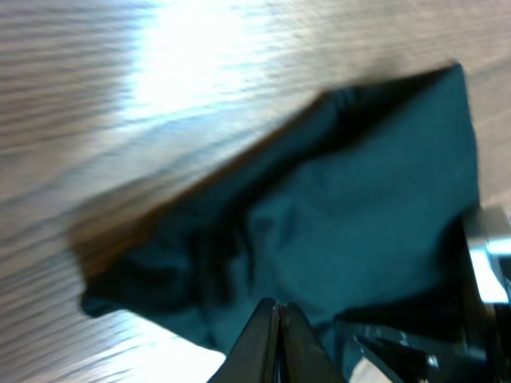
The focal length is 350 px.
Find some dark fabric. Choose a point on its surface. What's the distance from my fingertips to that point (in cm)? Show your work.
Where the fingertips would meet: pixel (278, 314), depth ≈ 9.5 cm
Dark fabric: pixel (316, 230), depth ≈ 21.5 cm
Ahead = object depth - fingertip depth = 21.5 - 9.5 = 12.0 cm
Right of the fingertips ≈ 2.3 cm
Down from the fingertips ≈ -1.0 cm
Straight-line distance = sqrt(ahead^2 + right^2 + down^2) = sqrt(12.0^2 + 2.3^2 + (-1.0)^2) = 12.3 cm
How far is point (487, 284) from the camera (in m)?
0.184
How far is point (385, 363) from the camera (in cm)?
23.0
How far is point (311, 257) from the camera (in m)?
0.219
